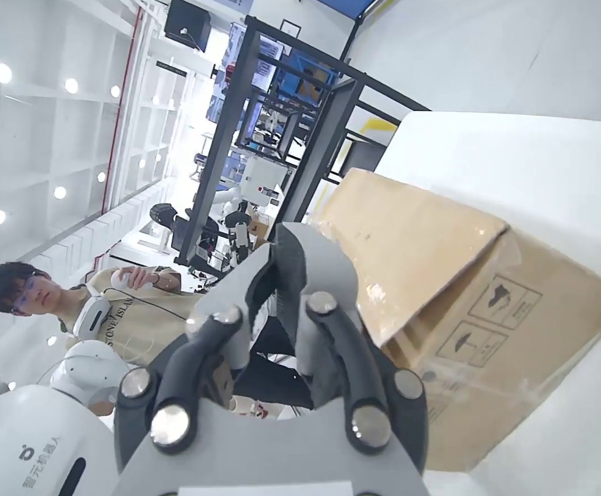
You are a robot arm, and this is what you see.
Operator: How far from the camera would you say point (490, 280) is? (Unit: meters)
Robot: about 0.184 m
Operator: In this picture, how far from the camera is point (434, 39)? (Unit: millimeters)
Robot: about 1874 mm
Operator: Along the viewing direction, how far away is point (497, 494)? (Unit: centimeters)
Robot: about 26.5 cm
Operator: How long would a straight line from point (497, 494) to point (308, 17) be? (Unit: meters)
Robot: about 5.556 m
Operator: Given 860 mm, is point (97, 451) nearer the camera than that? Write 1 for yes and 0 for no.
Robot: 1
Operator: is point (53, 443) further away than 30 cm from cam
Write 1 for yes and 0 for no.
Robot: 1
